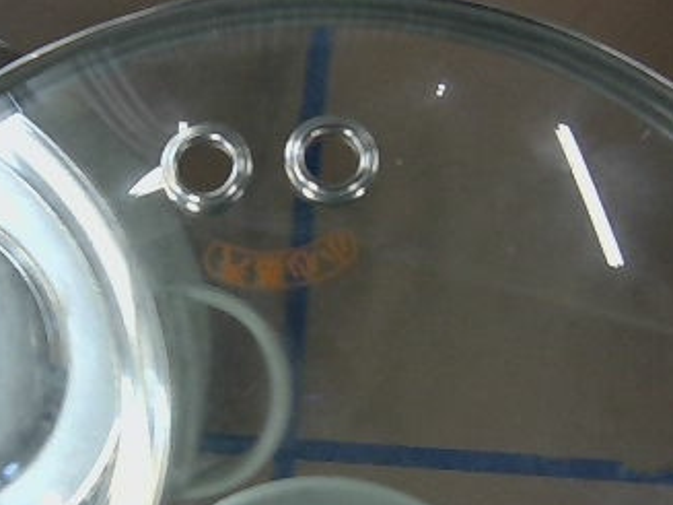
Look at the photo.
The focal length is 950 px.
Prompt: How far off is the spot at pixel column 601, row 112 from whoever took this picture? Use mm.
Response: Somewhere near 192 mm.

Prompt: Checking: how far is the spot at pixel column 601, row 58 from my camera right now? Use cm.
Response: The camera is 18.4 cm from the spot at pixel column 601, row 58.

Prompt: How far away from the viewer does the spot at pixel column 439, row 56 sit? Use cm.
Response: I'd estimate 19.0 cm.

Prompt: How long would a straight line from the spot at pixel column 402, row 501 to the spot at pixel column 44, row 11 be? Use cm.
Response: It comes to 32.6 cm.

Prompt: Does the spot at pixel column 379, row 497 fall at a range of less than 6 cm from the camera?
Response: no

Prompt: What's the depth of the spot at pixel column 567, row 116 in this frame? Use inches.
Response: I'd estimate 7.7 in.

